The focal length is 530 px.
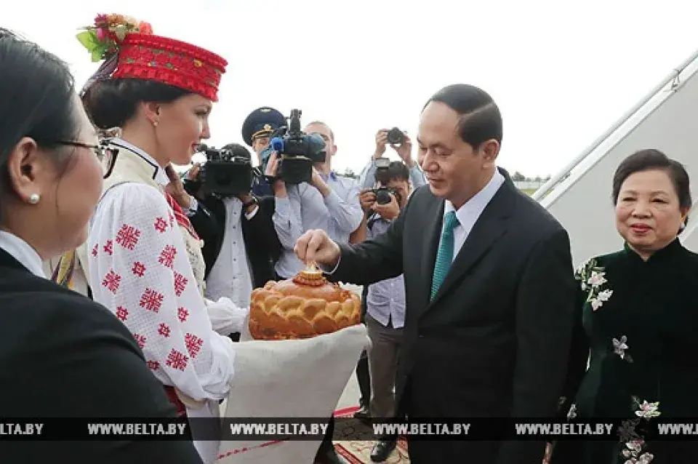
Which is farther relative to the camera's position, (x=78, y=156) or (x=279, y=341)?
(x=279, y=341)

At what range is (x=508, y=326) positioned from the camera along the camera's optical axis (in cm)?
150

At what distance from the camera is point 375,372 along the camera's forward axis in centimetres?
327

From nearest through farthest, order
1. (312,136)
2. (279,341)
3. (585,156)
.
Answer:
1. (279,341)
2. (312,136)
3. (585,156)

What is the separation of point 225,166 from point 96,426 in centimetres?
219

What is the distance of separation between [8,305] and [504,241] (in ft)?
4.02

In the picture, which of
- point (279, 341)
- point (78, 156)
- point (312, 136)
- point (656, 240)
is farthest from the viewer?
point (312, 136)

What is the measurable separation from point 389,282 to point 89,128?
2627 mm

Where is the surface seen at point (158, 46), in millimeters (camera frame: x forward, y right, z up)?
(1422, -511, 498)

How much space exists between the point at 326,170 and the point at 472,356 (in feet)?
7.77

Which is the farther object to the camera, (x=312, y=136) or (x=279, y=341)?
(x=312, y=136)

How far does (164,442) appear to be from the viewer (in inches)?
25.5

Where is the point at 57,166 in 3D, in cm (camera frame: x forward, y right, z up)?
(71, -39, 9)

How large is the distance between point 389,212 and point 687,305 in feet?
6.40

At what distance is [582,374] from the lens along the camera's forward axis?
1795mm

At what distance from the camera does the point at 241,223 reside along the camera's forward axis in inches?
113

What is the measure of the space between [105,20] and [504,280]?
131 centimetres

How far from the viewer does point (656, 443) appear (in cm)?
160

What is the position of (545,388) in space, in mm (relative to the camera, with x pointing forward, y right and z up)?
(1442, 535, -424)

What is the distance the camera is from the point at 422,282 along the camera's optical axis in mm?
1650

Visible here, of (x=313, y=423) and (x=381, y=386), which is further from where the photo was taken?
(x=381, y=386)

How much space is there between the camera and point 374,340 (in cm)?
333

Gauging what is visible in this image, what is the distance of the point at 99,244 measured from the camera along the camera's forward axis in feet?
4.09
